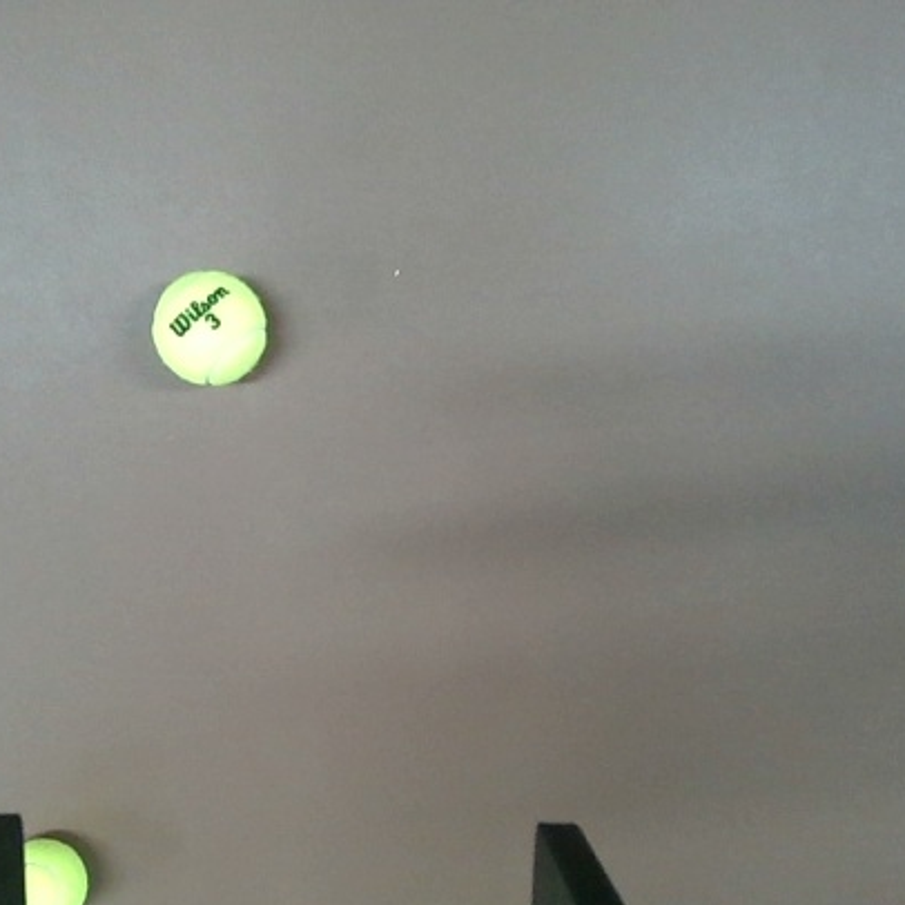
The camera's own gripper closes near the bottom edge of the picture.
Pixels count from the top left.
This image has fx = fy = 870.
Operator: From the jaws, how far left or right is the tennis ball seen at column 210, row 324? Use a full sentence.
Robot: The left/right displacement of the tennis ball seen at column 210, row 324 relative to the tool tip is 6.2 cm to the left.
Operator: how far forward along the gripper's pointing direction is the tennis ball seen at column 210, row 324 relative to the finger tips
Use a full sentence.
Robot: The remaining forward travel before the fingers are even with the tennis ball seen at column 210, row 324 is 35.3 cm.
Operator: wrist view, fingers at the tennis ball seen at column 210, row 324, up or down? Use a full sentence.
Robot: To aim directly at the tennis ball seen at column 210, row 324, the end effector must shift, in its own camera frame, up.
